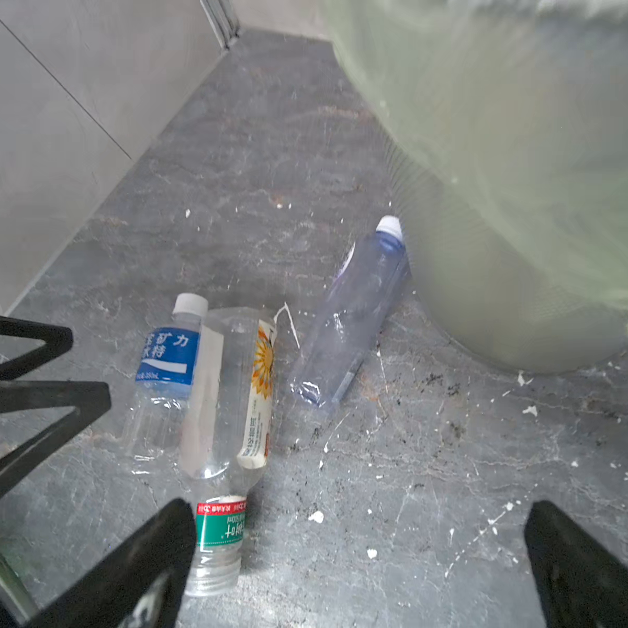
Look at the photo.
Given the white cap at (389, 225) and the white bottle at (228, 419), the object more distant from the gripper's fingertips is the white cap.
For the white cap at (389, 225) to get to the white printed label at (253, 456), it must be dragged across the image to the left.
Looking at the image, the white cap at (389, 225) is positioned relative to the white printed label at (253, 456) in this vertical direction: up.
